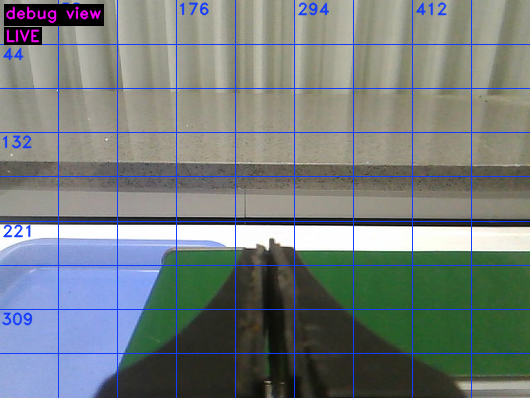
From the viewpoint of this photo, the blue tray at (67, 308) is forty-one centimetres away.
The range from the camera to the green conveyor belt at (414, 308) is thirty-two centimetres.
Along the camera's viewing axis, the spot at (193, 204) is fifty-nine centimetres out.
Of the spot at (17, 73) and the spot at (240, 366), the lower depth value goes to the spot at (240, 366).
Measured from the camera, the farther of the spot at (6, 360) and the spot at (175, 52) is the spot at (175, 52).
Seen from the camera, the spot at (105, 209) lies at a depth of fifty-nine centimetres.
